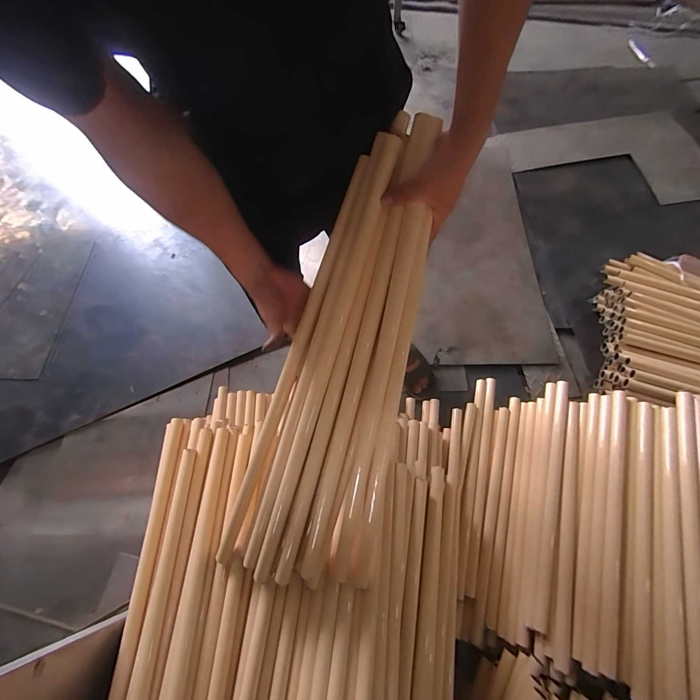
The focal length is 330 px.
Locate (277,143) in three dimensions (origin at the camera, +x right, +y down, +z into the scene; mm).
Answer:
(-123, -349, 564)

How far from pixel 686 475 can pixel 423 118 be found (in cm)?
90.9

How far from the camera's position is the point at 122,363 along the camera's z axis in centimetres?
109.6

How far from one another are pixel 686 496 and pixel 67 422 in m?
1.623

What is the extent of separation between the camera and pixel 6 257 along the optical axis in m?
1.326

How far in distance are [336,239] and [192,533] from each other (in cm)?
64.3

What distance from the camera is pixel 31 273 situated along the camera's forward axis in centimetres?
127.6

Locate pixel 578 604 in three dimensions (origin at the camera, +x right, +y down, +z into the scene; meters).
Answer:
(0.485, 0.542, 0.710)

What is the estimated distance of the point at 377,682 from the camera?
584 mm

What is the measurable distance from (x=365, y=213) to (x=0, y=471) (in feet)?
4.367

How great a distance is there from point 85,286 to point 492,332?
1.490m

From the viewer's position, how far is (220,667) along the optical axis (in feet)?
1.971

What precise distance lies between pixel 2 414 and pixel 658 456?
73.58 inches

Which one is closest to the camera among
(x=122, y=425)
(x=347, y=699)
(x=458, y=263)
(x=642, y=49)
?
(x=347, y=699)

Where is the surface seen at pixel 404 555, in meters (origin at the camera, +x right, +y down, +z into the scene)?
(0.114, 0.429, 0.696)

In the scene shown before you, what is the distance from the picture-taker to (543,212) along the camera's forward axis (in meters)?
1.315

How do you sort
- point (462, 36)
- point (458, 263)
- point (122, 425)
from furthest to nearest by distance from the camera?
point (458, 263) > point (122, 425) > point (462, 36)

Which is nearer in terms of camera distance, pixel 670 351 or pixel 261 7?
pixel 261 7

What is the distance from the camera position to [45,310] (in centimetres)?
120.3

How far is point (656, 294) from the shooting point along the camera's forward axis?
1.072m

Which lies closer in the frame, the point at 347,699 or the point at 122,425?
the point at 347,699

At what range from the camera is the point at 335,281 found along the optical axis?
53.3 cm

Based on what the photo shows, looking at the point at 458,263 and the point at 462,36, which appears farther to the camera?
the point at 458,263
